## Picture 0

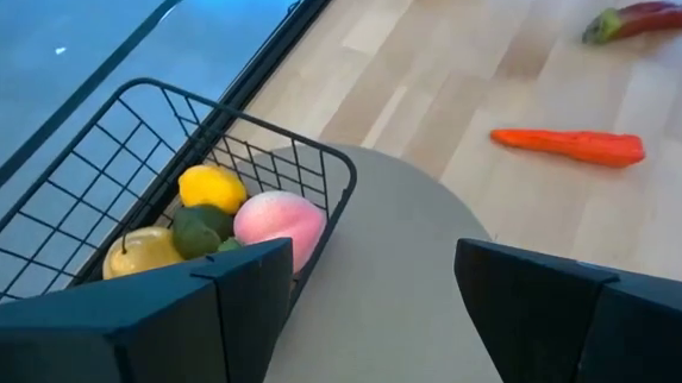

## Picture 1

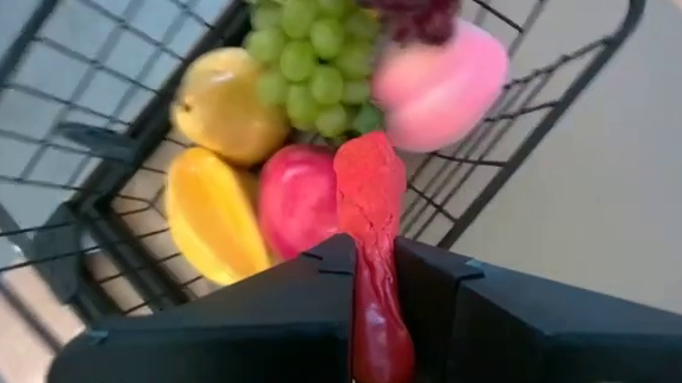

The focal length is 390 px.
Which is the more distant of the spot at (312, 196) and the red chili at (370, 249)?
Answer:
The spot at (312, 196).
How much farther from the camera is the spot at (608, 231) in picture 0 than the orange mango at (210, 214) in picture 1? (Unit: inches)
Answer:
5.2 inches.
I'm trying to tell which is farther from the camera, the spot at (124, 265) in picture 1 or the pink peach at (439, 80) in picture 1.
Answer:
The spot at (124, 265) in picture 1.
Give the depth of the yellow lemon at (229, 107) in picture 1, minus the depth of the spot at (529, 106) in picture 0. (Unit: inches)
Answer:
-8.3 inches.
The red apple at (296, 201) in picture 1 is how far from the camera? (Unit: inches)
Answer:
8.6 inches.
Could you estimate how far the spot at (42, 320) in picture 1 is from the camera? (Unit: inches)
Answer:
13.2 inches.
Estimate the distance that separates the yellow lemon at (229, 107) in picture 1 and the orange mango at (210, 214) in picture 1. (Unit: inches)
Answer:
2.6 inches.
